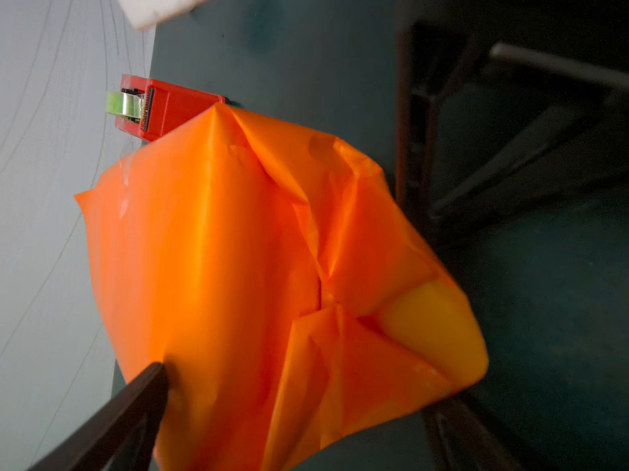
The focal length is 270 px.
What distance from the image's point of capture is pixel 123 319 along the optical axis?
0.401 feet

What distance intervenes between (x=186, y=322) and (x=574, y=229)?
0.386 feet

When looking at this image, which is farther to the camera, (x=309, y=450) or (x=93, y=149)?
(x=93, y=149)

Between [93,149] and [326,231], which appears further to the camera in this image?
[93,149]

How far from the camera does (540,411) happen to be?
8.9cm

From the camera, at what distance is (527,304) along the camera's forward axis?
0.300 feet

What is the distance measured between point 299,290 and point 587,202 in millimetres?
86

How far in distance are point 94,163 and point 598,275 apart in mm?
618

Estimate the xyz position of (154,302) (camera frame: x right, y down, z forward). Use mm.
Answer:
(-59, 23, 96)

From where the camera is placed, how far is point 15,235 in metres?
0.384

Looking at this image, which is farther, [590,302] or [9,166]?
[9,166]

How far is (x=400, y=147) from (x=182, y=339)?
3.33 inches

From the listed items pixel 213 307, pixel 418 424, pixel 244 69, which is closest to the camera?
pixel 213 307

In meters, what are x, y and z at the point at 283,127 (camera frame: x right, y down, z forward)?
(-0.010, -0.033, 0.086)

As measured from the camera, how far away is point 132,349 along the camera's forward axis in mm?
110

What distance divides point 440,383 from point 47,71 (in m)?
0.647

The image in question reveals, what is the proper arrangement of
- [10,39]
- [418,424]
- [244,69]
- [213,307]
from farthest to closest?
[10,39]
[244,69]
[418,424]
[213,307]

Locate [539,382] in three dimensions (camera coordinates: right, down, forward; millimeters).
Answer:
(68, 41, 89)

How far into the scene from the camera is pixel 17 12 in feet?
1.235

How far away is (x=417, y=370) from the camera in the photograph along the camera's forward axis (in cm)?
8.1

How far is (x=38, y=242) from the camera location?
0.403 m

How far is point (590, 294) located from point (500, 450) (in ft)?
0.158

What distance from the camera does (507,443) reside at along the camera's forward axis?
0.070 metres
